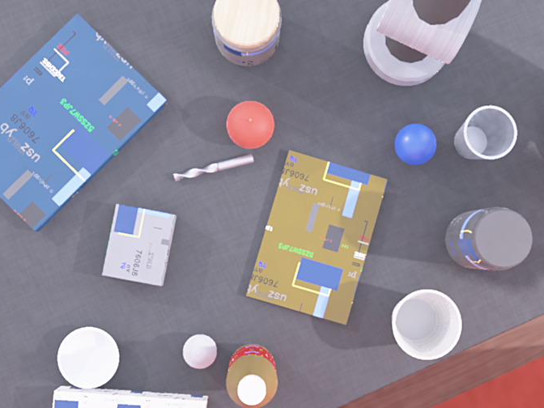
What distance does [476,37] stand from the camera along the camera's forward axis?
1.073m

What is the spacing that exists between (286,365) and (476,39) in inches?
19.98

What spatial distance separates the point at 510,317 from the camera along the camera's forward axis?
105.2cm

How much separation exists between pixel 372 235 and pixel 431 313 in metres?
0.129

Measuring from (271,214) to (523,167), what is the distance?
0.347m

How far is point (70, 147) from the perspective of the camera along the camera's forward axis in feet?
3.389

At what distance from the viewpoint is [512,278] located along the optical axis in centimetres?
105.5

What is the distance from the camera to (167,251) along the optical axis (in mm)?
1018

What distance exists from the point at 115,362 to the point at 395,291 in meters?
0.375

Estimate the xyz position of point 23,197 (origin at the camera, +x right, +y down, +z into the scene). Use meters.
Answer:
(-0.318, -0.008, 1.028)

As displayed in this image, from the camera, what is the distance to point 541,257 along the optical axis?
3.470 feet

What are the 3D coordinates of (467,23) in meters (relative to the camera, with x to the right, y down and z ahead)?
(0.219, -0.202, 0.885)

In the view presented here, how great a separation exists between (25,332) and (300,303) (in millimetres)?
358

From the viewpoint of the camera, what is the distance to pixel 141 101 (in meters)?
1.039

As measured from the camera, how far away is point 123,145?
41.05 inches

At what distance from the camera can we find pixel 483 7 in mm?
1076

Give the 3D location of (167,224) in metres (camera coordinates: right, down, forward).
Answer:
(-0.134, 0.026, 1.020)

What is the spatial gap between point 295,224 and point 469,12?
0.345 metres
